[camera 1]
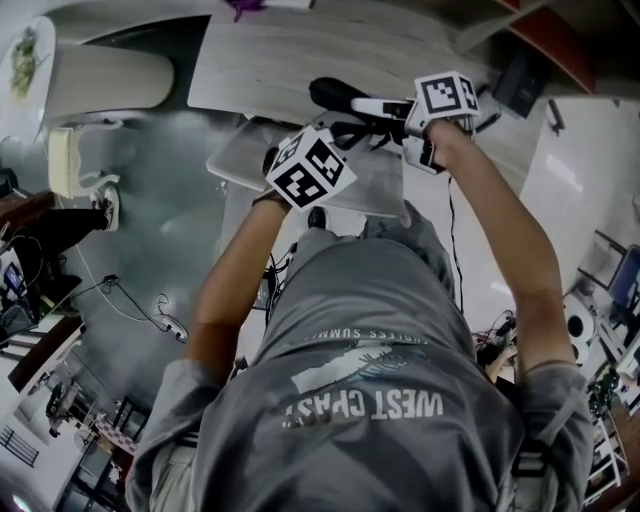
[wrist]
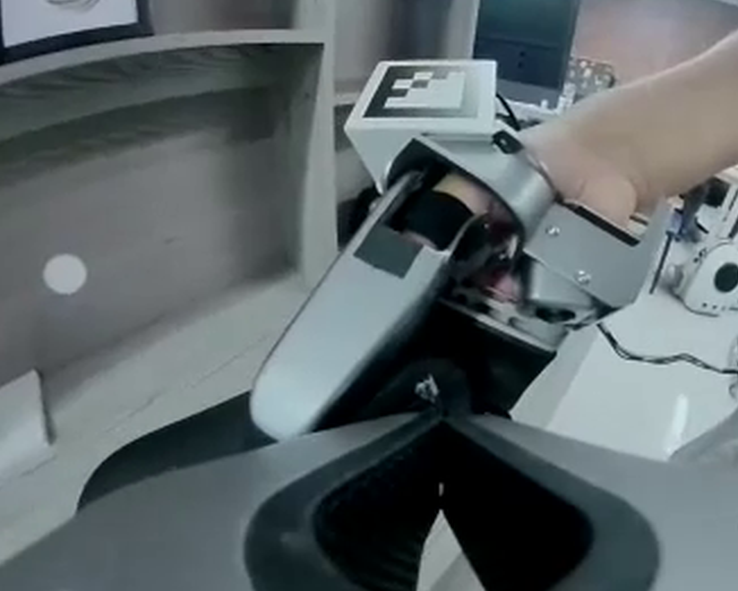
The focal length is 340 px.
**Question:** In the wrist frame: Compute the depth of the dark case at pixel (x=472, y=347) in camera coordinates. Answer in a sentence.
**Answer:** The depth is 6.5 inches.

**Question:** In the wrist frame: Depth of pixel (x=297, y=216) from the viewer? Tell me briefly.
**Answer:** Estimated at 19.2 inches.

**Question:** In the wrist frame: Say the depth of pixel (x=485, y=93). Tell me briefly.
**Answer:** Around 4.8 inches.

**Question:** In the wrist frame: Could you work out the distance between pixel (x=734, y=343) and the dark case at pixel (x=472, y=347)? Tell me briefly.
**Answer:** About 88.8 inches, straight-line.

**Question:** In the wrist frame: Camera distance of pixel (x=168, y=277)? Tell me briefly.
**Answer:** About 17.8 inches.

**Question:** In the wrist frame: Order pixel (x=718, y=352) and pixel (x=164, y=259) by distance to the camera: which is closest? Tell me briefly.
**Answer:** Pixel (x=164, y=259), it seems.

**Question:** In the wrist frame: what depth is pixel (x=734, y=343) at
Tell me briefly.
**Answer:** Around 49.7 inches.

